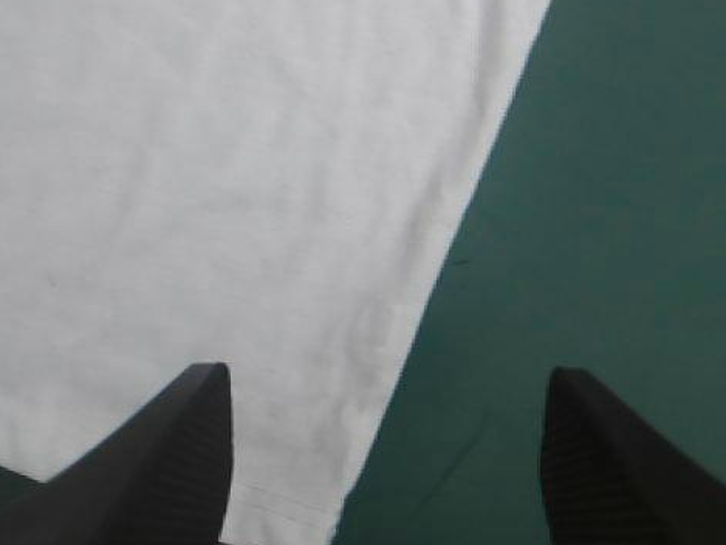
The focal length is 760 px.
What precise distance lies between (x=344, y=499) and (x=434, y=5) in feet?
0.633

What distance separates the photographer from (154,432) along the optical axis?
0.096 meters

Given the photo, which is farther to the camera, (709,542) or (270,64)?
(270,64)

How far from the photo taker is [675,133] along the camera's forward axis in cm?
30.1

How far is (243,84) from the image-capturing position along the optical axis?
28.7cm

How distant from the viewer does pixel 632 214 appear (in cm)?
30.0

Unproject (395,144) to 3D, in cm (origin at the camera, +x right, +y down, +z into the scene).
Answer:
(1.3, -4.9, 29.2)

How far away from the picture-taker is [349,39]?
0.292m

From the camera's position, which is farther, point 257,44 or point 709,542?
point 257,44

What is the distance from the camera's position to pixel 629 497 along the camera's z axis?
8.8 cm

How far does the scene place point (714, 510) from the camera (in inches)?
3.20

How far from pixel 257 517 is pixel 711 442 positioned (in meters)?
0.176

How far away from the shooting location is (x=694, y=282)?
30.1 cm

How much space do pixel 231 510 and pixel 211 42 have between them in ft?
0.579

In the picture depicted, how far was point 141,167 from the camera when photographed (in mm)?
290

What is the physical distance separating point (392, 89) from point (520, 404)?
0.434ft

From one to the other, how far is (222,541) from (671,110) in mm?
240

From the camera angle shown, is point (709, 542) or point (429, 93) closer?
point (709, 542)

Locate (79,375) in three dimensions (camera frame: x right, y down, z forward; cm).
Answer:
(-10.6, 3.8, 29.5)

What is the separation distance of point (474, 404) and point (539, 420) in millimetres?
26

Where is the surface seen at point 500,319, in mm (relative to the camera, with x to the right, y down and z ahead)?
(54, 18, 300)
